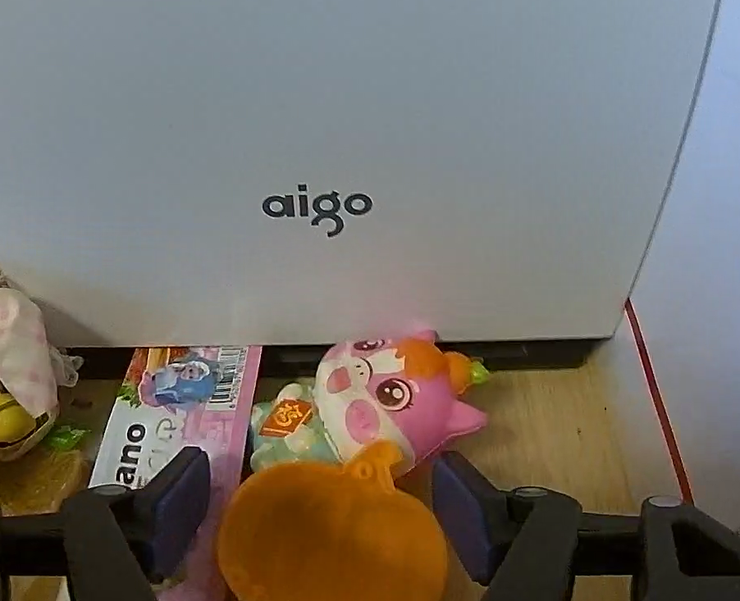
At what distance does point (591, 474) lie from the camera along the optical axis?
0.173 metres

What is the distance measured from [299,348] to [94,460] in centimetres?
7.1

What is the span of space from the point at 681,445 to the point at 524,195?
8.1 cm

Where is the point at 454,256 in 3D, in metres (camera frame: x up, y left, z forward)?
(0.010, -0.020, 0.144)

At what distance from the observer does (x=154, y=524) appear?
0.093 meters

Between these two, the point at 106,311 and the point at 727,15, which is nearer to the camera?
the point at 727,15

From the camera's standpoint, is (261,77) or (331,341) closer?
(261,77)

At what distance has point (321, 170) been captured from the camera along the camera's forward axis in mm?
129

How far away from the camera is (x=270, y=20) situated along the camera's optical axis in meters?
0.106

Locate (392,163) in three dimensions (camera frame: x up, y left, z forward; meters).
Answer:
(0.029, -0.005, 0.128)

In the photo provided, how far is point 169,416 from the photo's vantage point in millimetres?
159

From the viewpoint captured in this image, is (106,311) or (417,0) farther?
(106,311)

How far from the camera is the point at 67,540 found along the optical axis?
74 mm

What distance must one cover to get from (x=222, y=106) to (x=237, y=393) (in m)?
0.078

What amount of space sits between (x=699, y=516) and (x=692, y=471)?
67 mm

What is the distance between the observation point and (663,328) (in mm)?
159

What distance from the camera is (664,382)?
158mm

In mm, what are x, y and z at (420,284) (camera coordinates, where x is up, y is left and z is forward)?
(4, -12, 151)

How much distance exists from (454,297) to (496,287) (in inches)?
0.43

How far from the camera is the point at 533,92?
0.114m

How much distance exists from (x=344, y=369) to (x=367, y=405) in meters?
0.012
